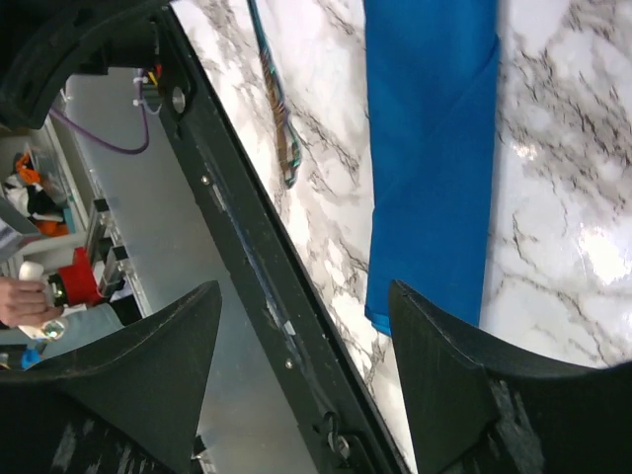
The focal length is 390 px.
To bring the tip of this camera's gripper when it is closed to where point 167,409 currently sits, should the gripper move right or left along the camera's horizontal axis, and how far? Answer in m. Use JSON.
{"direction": "left", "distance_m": 0.032}

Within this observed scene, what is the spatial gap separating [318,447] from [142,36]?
0.513 metres

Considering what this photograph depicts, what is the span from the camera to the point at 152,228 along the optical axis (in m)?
0.658

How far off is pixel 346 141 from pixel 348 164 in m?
0.017

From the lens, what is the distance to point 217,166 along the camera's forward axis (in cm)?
45.3

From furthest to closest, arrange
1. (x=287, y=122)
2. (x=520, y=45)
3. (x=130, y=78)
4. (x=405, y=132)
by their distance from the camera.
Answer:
1. (x=130, y=78)
2. (x=287, y=122)
3. (x=405, y=132)
4. (x=520, y=45)

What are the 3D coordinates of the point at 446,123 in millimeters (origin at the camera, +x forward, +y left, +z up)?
(217, -72, 65)

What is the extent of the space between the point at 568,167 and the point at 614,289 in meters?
0.065

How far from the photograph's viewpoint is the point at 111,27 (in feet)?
0.509

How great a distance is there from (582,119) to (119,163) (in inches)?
28.26

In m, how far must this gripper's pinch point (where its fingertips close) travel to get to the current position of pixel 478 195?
0.128

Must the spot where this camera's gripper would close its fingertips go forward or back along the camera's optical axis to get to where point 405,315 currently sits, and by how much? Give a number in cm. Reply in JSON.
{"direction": "back", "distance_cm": 3.0}

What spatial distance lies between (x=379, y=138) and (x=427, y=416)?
197mm

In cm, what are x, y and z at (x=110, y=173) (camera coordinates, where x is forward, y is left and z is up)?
(76.3, 41.4, 13.0)

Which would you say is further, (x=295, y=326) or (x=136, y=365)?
(x=295, y=326)

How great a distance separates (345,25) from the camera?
0.272 meters

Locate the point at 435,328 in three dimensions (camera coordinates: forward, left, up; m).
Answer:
(0.096, -0.029, -0.022)

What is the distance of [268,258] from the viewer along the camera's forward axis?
42.3 centimetres

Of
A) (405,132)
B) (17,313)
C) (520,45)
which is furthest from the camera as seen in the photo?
(17,313)

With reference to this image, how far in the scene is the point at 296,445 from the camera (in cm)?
47.2

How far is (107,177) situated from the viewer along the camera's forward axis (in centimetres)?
78.6

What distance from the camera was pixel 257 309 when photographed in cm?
45.9

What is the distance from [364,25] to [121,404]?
0.239m

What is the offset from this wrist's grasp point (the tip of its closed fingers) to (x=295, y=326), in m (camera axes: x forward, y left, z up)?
(0.266, 0.018, -0.074)

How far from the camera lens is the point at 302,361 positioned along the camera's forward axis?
1.374 ft

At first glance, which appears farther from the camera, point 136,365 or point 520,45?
point 520,45
